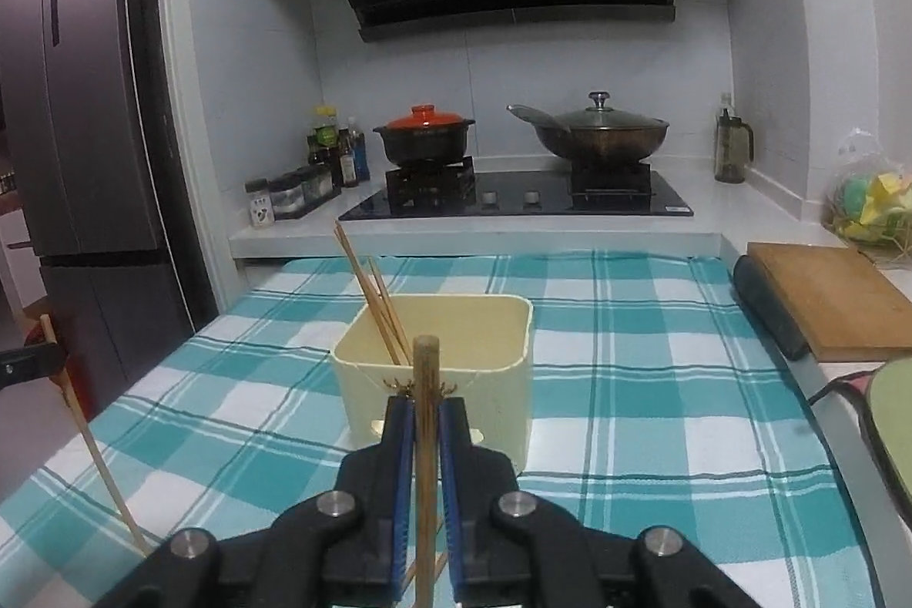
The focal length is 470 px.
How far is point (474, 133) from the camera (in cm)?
134.9
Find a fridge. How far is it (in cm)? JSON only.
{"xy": [84, 121], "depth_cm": 96.7}
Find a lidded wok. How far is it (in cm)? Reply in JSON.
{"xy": [593, 132], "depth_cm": 88.0}
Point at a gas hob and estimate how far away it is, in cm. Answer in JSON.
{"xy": [515, 198], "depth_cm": 102.5}
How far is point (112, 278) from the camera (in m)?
1.151
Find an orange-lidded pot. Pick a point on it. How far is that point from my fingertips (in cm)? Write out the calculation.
Where the fingertips would meet: at (426, 414), depth ~ 12.9 cm
Orange-lidded pot: at (426, 132), depth ~ 104.1 cm
Ahead = object depth - fingertip depth = 104.1 - 12.9 = 91.2 cm
Right of the fingertips ~ 0.7 cm
Down from the fingertips ~ -38.3 cm
Straight-line distance = sqrt(ahead**2 + right**2 + down**2) = sqrt(91.2**2 + 0.7**2 + (-38.3)**2) = 98.9 cm
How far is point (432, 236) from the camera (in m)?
0.886
